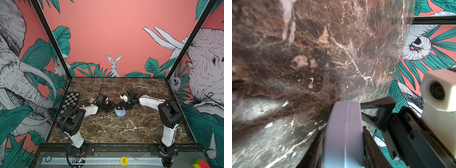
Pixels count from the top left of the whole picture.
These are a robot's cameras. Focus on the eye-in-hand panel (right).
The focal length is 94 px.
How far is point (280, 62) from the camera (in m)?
0.076
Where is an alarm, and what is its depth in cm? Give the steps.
Position in the image: (341, 130)
Edge pixels: (324, 134), (362, 134)
Span in the image = 362 - 324 = 38 px
True span: about 3.7 cm
Depth = focal length * true span / span in the image = 94 * 3.7 / 38 = 9.2 cm
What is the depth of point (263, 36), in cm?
6.3
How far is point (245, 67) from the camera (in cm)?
6.1
